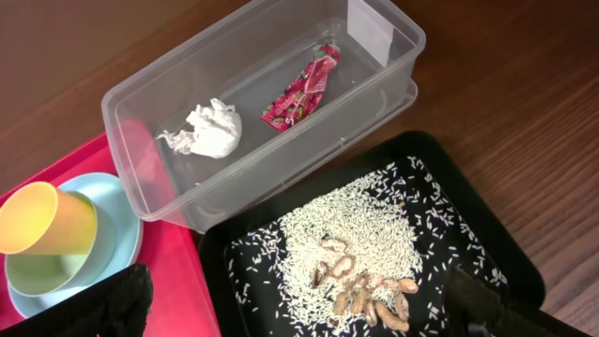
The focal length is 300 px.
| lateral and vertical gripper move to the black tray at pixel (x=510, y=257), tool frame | right by 187mm, down by 111mm |
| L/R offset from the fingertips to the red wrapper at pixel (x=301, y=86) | right by 4mm |
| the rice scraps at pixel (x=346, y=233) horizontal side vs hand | right |
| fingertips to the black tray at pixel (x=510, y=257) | 257mm |
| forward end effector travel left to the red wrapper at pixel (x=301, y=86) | 324mm |
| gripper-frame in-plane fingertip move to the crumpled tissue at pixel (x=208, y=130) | left by 108mm, down by 39mm |
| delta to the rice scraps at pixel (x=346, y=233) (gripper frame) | right by 51mm, down by 126mm, forward by 192mm |
